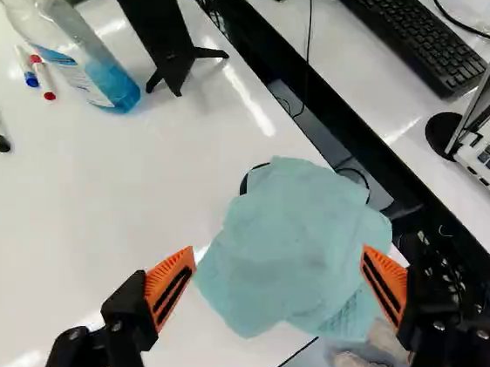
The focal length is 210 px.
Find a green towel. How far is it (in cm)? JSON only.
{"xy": [289, 240], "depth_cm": 23.2}
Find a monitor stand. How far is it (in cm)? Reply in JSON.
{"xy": [167, 40], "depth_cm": 25.1}
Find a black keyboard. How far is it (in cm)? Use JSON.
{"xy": [415, 37], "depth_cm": 33.8}
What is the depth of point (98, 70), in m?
0.273
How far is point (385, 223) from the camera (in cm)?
25.5
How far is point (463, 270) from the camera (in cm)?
81.9
